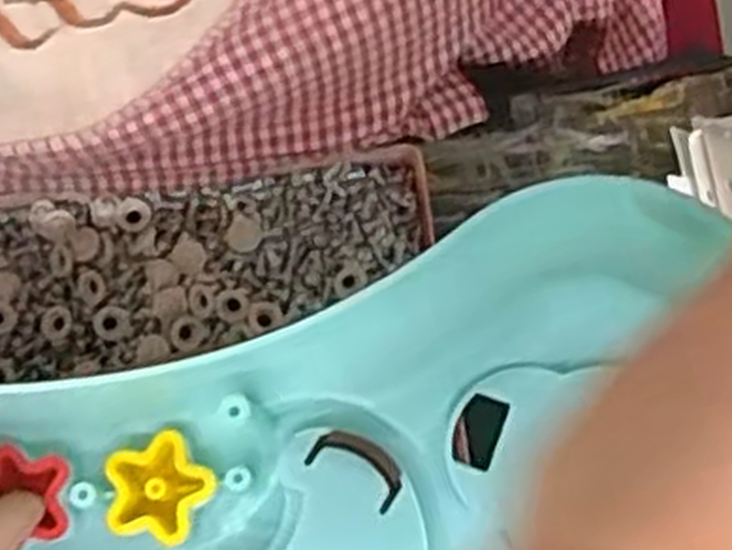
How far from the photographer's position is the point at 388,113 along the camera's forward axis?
12.15 inches

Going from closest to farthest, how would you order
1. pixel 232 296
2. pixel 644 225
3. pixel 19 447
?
pixel 644 225 → pixel 19 447 → pixel 232 296

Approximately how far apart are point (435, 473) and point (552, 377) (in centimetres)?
3.6

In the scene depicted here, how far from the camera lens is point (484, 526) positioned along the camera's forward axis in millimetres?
254

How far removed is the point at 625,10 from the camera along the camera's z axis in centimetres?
39.5

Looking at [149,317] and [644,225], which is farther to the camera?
[149,317]

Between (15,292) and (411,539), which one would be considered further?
(15,292)

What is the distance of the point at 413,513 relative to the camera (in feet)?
0.832

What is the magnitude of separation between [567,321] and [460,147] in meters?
0.098

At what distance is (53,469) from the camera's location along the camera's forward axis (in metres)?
0.274

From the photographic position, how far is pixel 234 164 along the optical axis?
0.999ft

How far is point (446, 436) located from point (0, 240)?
148mm

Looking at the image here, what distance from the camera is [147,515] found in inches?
10.61

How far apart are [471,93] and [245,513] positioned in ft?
0.448

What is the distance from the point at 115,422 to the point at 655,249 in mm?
137

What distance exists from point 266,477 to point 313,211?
0.086 meters

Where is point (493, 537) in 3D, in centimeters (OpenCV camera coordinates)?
(3.0, 6.1, 25.4)

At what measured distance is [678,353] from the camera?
18.1 centimetres

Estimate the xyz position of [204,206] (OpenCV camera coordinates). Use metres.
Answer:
(-0.047, -0.020, 0.322)

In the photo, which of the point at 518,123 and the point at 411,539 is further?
the point at 518,123

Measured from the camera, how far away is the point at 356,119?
12.00 inches

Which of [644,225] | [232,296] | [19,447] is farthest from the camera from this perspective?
[232,296]

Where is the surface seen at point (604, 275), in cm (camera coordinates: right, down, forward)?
(5.5, 0.0, 24.9)
